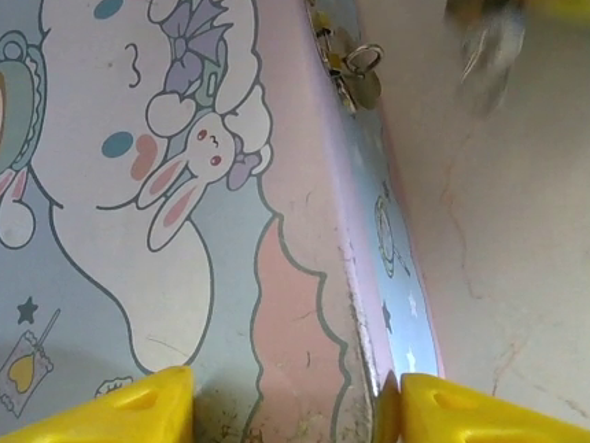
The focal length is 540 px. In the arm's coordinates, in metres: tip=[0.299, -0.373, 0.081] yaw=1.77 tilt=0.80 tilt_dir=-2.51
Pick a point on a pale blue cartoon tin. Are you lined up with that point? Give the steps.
Pale blue cartoon tin: pixel (111, 150)
Going straight down, the gripper lands at: (299, 404)
Offset right in the image ≈ -0.035 m
Offset up in the image ≈ 0.049 m
Image right, in the arm's axes = (cos(yaw), sin(yaw)) = (cos(1.77), sin(1.77)) = (-0.198, 0.980)
Image up, in the arm's axes = (-sin(yaw), cos(yaw)) = (-0.980, -0.198)
Move = offset right * image right + offset up * image up = -0.035 * (-0.198, 0.980) + 0.049 * (-0.980, -0.198) = (-0.041, -0.044) m
Target = tip + move = (0.299, -0.373) + (-0.041, -0.044) = (0.258, -0.417) m
Length of the move = sqrt((-0.041)^2 + (-0.044)^2) = 0.060 m
Lined up (within 0.02 m)? 0.060 >= 0.02, so no
